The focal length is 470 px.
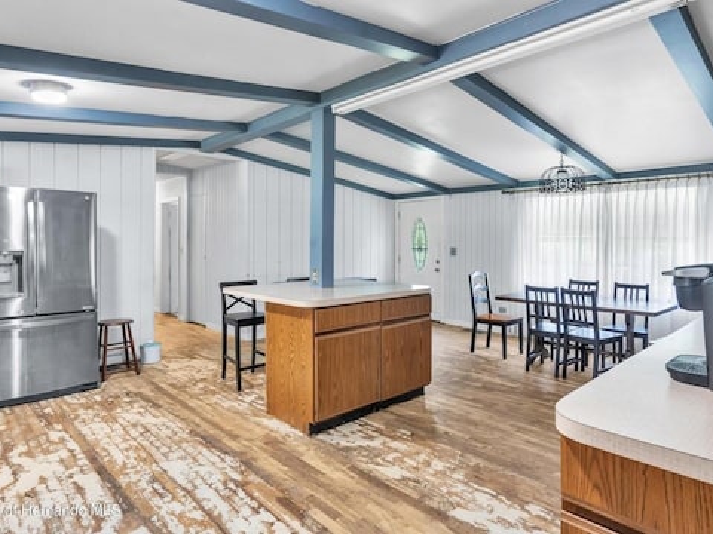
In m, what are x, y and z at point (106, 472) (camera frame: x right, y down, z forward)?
(-1.43, 1.17, 2.71)

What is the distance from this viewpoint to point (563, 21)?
2.38 metres

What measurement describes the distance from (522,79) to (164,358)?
4.65 meters

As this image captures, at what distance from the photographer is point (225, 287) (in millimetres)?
4369

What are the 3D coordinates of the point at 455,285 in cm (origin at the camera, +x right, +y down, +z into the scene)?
(160, 30, 750)

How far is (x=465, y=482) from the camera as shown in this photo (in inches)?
100

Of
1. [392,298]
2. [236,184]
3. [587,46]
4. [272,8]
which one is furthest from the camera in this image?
[236,184]

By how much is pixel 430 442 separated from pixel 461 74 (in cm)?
239

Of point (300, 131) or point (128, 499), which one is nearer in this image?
point (128, 499)

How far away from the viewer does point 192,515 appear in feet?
7.45

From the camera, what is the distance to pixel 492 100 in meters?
3.55

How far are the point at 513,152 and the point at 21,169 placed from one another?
501cm

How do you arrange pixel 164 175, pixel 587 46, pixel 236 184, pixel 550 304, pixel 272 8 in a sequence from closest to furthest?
pixel 272 8 → pixel 587 46 → pixel 550 304 → pixel 236 184 → pixel 164 175

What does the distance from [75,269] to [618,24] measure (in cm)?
434

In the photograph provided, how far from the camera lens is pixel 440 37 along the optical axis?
2.86 metres

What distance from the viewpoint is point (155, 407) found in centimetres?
380

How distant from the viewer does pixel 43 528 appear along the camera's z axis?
219cm

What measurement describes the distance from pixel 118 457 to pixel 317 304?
1.52 m

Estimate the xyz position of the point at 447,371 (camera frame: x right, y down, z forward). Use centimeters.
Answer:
(94, 108, 480)

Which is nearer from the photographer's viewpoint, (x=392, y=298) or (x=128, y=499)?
(x=128, y=499)

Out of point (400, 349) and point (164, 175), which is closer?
point (400, 349)

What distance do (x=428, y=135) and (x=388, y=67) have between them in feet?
5.35

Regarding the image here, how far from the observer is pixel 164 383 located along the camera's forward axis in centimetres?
447
